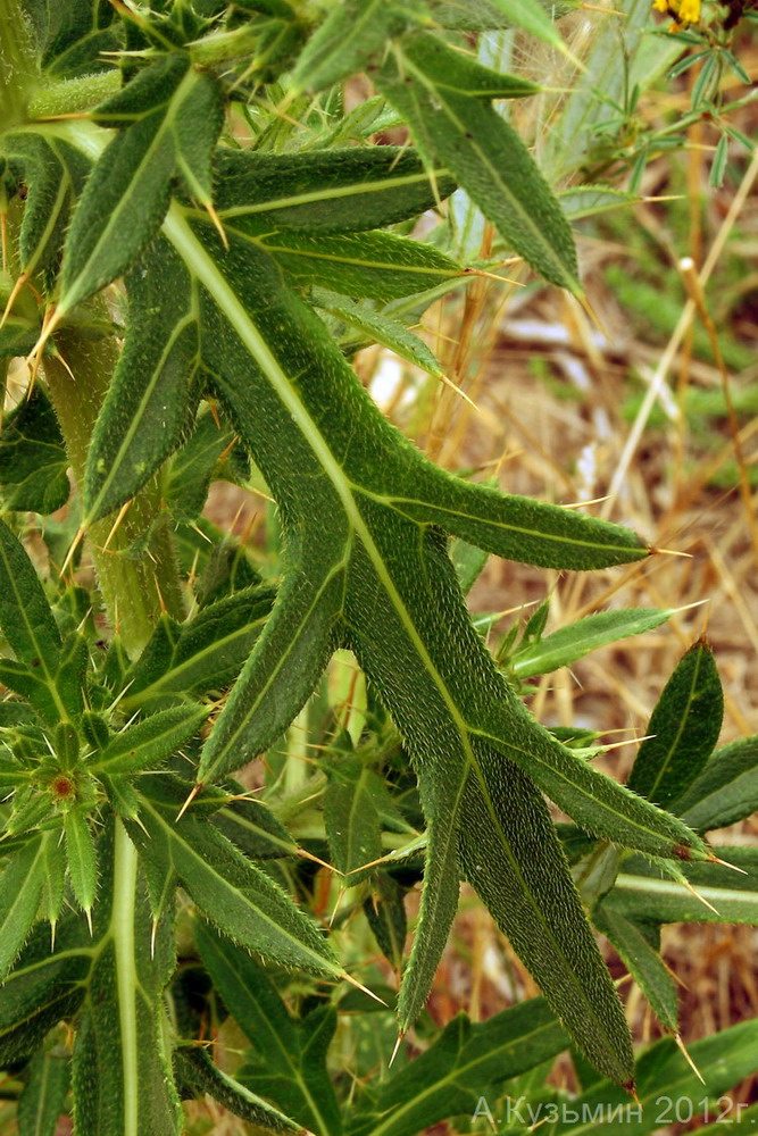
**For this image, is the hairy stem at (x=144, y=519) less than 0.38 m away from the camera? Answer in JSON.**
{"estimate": true}

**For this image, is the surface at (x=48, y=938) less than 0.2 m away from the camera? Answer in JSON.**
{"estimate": false}

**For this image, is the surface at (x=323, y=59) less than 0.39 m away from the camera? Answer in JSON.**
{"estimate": true}

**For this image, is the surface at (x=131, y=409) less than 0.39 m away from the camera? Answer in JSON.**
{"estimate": true}

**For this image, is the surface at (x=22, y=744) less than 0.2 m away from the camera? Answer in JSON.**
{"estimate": false}

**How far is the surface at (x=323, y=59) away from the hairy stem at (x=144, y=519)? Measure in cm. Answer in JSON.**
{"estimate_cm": 10.5}

